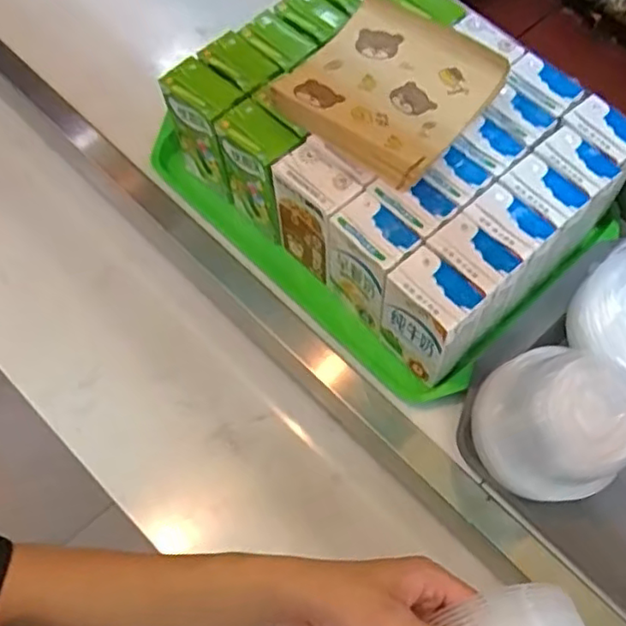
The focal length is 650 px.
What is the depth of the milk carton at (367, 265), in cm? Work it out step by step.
Endpoints: (369, 188), (377, 330)
Actual span ≈ 11.7 cm
Apparent span = √((377 - 369)² + (330 - 188)²) = 142 px
Depth = focal length · actual span / apparent span = 650 · 11.7 / 142 = 53.6 cm
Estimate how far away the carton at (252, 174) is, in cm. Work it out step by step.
Endpoints: (247, 98), (279, 241)
Actual span ≈ 12.9 cm
Apparent span = √((279 - 247)² + (241 - 98)²) = 147 px
Depth = focal length · actual span / apparent span = 650 · 12.9 / 147 = 57.0 cm
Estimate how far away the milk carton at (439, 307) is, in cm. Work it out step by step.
Endpoints: (388, 274), (473, 345)
Actual span ≈ 8.7 cm
Apparent span = √((473 - 388)² + (345 - 274)²) = 111 px
Depth = focal length · actual span / apparent span = 650 · 8.7 / 111 = 50.9 cm
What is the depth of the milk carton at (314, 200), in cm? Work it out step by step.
Endpoints: (332, 149), (286, 250)
Actual span ≈ 9.5 cm
Apparent span = √((332 - 286)² + (250 - 149)²) = 111 px
Depth = focal length · actual span / apparent span = 650 · 9.5 / 111 = 55.6 cm
